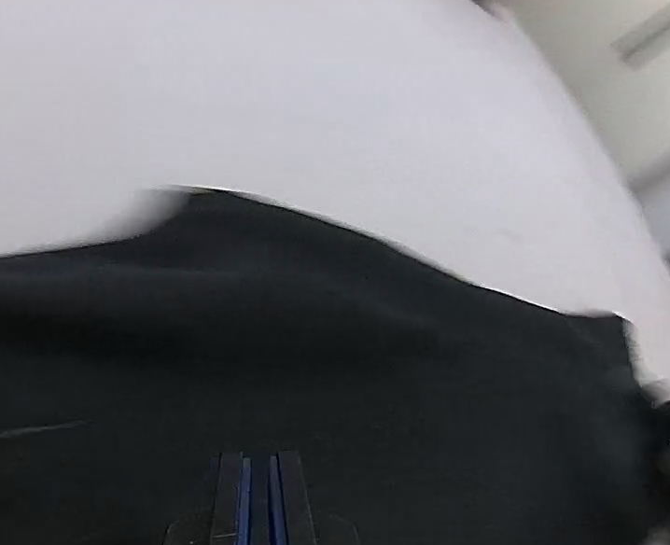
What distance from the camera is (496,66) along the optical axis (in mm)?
797

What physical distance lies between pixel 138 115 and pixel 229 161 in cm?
4.8

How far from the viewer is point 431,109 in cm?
49.2

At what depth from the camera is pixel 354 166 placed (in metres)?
0.34

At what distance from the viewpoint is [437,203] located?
1.297 ft

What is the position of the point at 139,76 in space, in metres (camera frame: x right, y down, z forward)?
(-0.089, -0.094, 0.248)

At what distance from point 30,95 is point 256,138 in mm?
118

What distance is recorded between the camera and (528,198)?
1.841ft

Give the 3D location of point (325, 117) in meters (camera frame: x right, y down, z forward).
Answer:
(-0.004, -0.096, 0.347)

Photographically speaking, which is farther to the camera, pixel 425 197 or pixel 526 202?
pixel 526 202

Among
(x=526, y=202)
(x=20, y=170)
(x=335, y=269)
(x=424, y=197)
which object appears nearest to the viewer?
(x=20, y=170)

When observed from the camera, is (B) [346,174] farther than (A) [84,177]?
Yes

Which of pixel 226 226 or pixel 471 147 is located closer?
pixel 226 226

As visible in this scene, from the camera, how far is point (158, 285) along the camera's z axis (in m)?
0.18

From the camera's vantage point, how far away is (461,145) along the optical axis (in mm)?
495

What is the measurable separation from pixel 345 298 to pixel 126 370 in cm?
10.4

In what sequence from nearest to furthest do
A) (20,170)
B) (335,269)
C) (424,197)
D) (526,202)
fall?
(20,170)
(335,269)
(424,197)
(526,202)

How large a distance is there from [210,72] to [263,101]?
3.4 centimetres

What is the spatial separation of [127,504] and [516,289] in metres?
0.35

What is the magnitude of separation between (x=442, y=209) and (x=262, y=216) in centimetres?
18.6

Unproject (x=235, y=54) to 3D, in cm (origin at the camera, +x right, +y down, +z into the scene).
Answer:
(-5.5, -12.9, 31.6)

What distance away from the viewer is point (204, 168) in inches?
9.69

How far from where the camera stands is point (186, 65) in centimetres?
27.8
